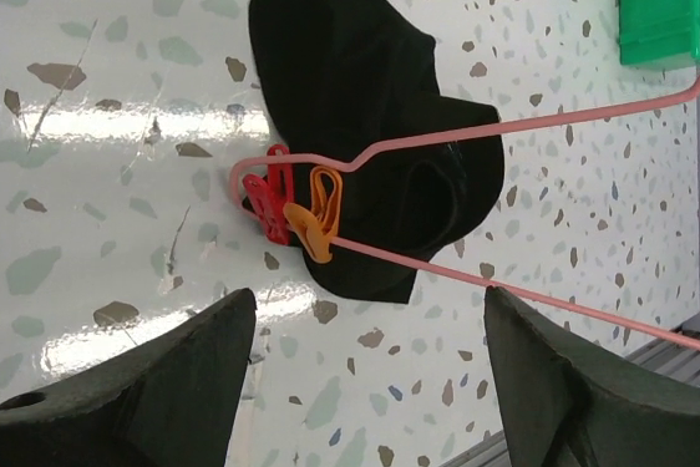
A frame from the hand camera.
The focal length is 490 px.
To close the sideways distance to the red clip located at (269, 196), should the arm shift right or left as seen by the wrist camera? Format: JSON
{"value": "left"}
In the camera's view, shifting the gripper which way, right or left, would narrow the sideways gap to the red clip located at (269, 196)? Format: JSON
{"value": "left"}
